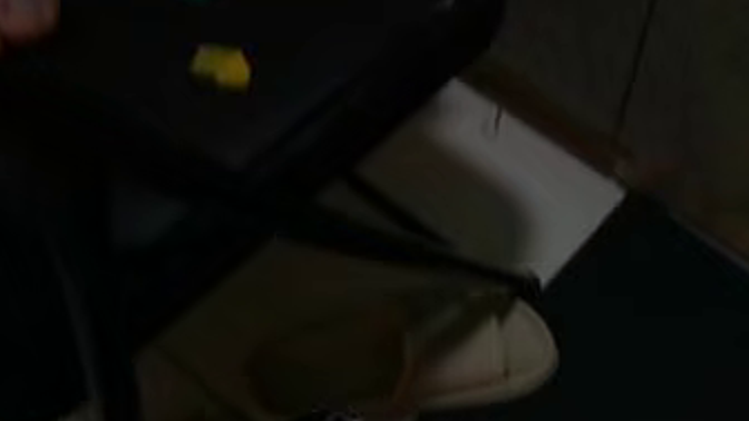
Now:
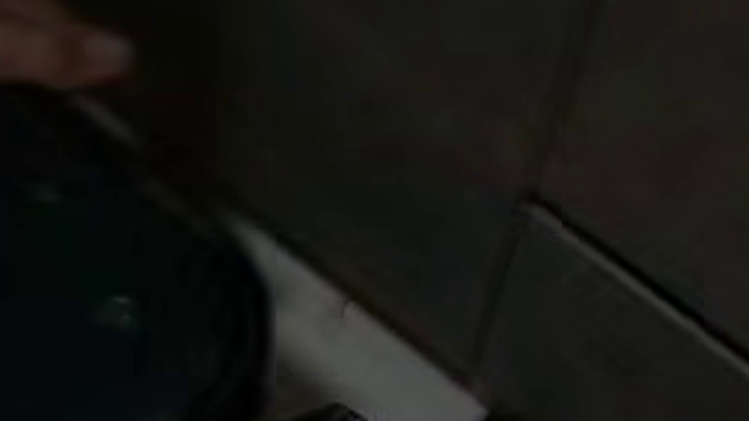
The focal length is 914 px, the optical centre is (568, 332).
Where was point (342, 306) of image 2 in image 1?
[497, 116]
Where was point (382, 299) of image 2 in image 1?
[538, 97]
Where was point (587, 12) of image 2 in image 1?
out of view
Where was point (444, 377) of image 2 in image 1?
[589, 168]
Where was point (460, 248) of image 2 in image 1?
[608, 10]
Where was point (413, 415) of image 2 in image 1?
[565, 196]
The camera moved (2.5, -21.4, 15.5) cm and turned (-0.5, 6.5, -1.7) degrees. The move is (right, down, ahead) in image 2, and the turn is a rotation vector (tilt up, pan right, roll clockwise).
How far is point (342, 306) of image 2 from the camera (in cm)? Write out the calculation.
Match in image 1: (497, 116)
Lens distortion: small
With the camera's turn undone = (497, 116) rotated by (0.5, -6.5, 1.7) degrees = (398, 101)
Parallax in y = 101 - 306 = -205 px
Pixels from centre = 101 - 332 = -231 px
Depth = (focal length * move down - pixels from centre * move ahead) / parallax = (914 * (-21.4) - (-231) * 15.5) / (-205) = (-19559.6 - (-3580.5)) / (-205) = -15979.1 / (-205) = 77.9 cm
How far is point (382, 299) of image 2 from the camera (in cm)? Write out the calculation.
Match in image 1: (538, 97)
Lens distortion: small
With the camera's turn undone = (538, 97) rotated by (0.5, -6.5, 1.7) degrees = (440, 84)
Parallax in y = 84 - 299 = -215 px
Pixels from centre = 84 - 332 = -248 px
Depth = (focal length * move down - pixels from centre * move ahead) / parallax = (914 * (-21.4) - (-248) * 15.5) / (-215) = (-19559.6 - (-3844)) / (-215) = -15715.6 / (-215) = 73.1 cm
